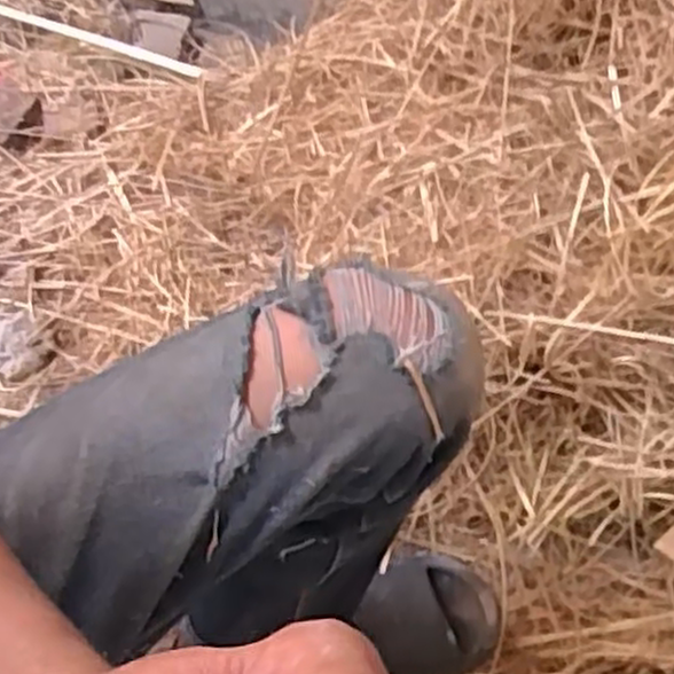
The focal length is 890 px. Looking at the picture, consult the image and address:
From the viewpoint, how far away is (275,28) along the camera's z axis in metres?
1.32

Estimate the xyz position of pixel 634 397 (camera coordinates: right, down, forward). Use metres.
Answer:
(0.258, 0.054, 0.804)

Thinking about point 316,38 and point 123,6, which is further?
point 123,6

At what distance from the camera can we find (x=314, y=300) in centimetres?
44.3

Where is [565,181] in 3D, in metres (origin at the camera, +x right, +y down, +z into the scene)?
(0.190, -0.129, 0.781)

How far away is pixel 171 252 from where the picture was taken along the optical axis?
103.5 centimetres

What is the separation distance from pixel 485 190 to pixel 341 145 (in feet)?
0.59

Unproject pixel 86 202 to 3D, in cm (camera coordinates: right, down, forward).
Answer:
(-31.2, -16.7, 109.6)

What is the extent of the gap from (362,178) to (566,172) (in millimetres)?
186

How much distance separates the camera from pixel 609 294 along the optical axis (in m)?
0.76

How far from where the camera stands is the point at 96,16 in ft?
4.34

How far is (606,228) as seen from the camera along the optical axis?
2.429ft

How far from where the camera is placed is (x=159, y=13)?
132.7cm

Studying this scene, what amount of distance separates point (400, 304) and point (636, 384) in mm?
416

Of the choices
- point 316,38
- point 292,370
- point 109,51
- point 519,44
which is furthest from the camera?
point 109,51

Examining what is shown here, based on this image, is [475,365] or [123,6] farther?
[123,6]

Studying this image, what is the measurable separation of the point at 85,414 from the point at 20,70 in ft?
3.15

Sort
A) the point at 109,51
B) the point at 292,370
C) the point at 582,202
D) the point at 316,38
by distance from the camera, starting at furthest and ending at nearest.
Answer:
the point at 109,51 → the point at 316,38 → the point at 582,202 → the point at 292,370

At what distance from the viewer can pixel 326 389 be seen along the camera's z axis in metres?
0.42

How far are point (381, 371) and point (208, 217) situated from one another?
0.70m

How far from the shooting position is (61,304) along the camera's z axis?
105.5 cm

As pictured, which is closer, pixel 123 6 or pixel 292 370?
pixel 292 370

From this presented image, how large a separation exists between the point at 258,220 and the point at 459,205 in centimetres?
31.0
